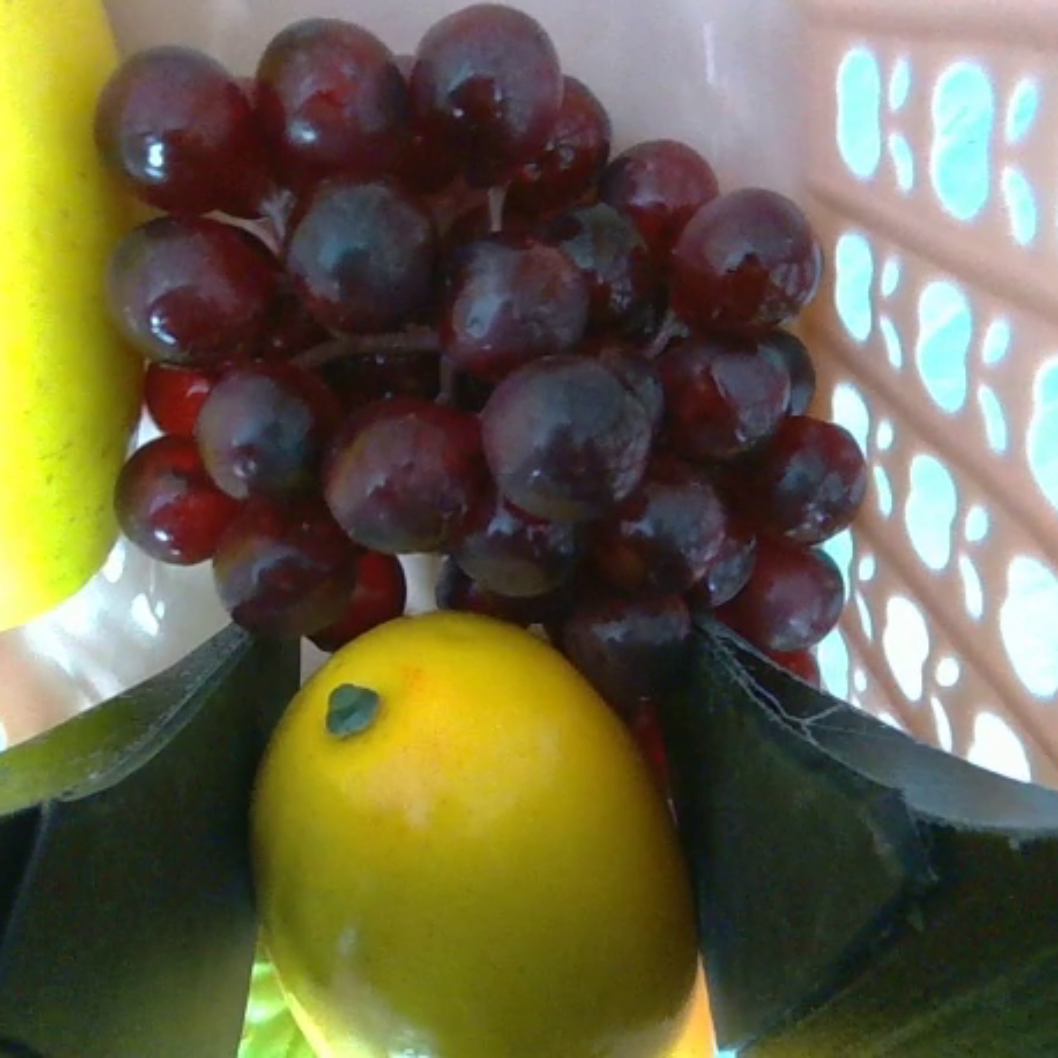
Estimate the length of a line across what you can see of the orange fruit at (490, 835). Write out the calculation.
True size ≈ 5.2 cm
Endpoints: (252, 835), (675, 835)
Size in the image = 675 − 252 = 423 px
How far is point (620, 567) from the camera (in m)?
0.122
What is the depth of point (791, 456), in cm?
13.1
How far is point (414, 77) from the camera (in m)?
0.115
